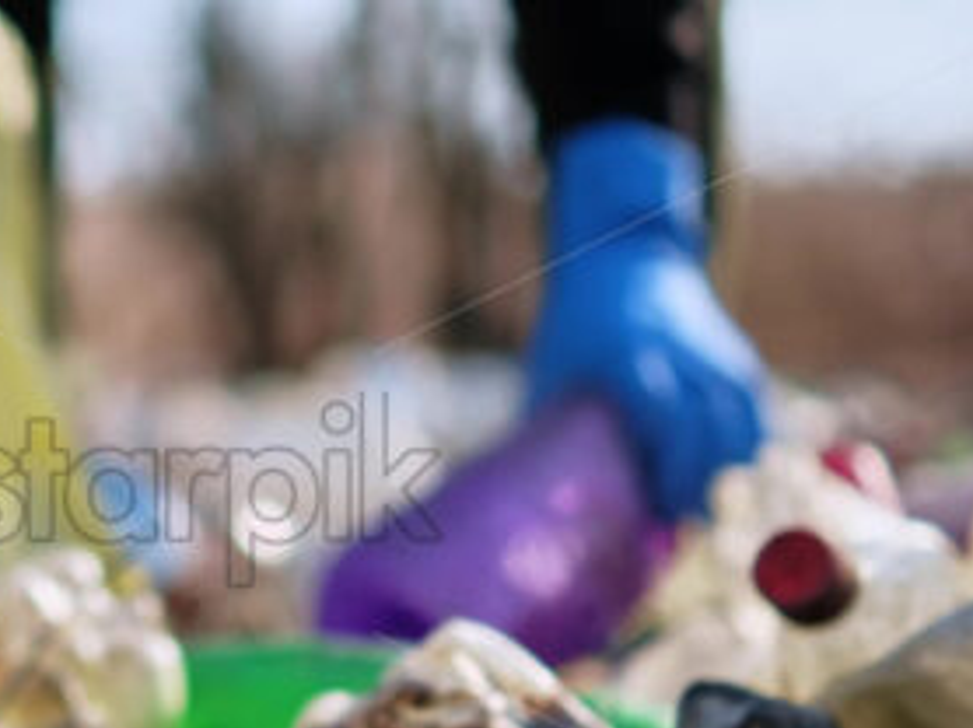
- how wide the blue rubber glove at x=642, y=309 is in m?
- 0.10m
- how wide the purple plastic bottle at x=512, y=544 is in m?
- 0.11m
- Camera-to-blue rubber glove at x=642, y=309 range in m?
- 1.41m
